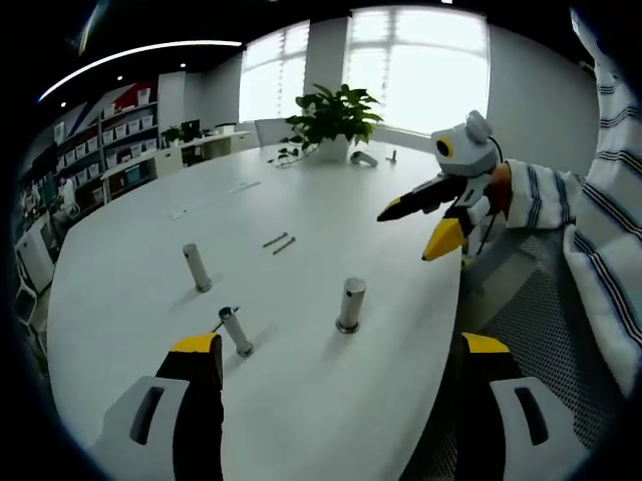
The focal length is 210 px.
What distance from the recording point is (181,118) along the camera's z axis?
3.40 m

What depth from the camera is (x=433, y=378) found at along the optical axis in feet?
0.55

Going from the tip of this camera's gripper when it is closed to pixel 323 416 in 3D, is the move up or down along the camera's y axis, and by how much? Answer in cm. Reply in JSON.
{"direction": "down", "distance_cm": 8.7}

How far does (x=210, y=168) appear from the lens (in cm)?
77.7

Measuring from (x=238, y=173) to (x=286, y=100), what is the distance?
9.696 feet

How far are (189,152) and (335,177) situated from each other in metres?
3.67

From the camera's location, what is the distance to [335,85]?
2.19m

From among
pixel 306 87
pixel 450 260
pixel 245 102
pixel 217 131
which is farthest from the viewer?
pixel 245 102

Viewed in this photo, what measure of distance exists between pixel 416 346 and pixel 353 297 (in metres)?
0.10

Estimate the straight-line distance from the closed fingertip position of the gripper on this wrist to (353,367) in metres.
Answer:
0.09

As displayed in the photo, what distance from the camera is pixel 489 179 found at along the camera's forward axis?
0.616ft

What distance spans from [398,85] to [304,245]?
252.6 centimetres

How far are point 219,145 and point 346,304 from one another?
3.58m

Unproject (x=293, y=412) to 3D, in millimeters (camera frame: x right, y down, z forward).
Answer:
(-36, 144, 138)

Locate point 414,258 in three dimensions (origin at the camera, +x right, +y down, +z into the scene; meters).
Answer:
(0.133, 0.021, 0.337)

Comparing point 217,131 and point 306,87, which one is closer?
point 306,87

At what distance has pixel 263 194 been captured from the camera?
1.706 ft

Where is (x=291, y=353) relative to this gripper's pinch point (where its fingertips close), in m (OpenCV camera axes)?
(-0.047, 0.049, 0.074)

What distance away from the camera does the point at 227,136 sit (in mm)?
2553

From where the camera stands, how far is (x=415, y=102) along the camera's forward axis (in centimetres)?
189.0

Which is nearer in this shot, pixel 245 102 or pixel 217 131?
pixel 217 131

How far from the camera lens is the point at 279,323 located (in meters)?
0.22

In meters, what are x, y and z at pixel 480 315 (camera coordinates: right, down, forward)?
(0.219, 0.105, 0.252)

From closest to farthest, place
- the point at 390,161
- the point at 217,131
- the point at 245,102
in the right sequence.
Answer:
the point at 390,161 < the point at 217,131 < the point at 245,102

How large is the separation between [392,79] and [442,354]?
8.895 ft

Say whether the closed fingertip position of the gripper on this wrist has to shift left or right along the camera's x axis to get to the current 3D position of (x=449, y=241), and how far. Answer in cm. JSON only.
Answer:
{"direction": "right", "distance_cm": 10.2}

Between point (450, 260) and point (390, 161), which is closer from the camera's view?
point (450, 260)
